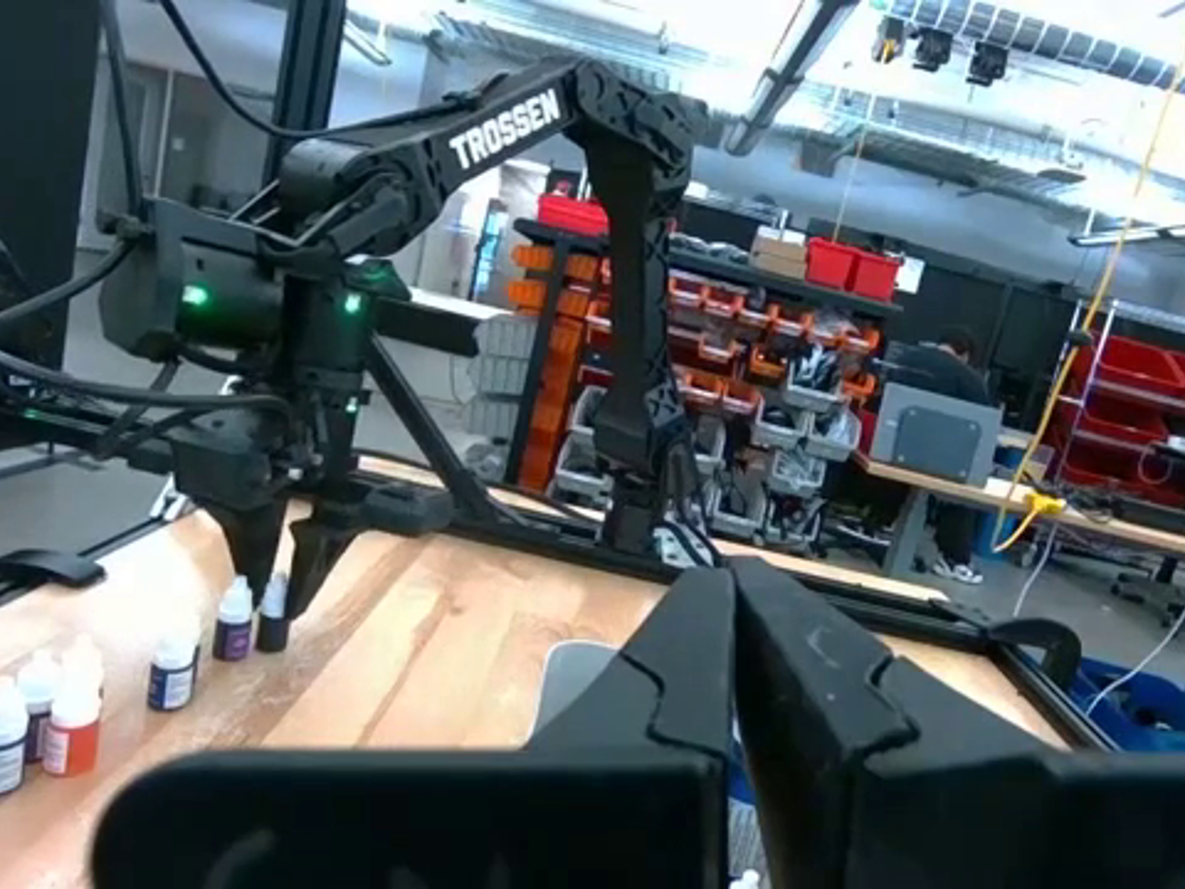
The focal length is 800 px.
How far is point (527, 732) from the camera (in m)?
0.46
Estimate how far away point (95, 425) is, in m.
0.74
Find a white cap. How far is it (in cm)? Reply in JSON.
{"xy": [1, 705], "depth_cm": 32.1}
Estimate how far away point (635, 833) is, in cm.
3.4
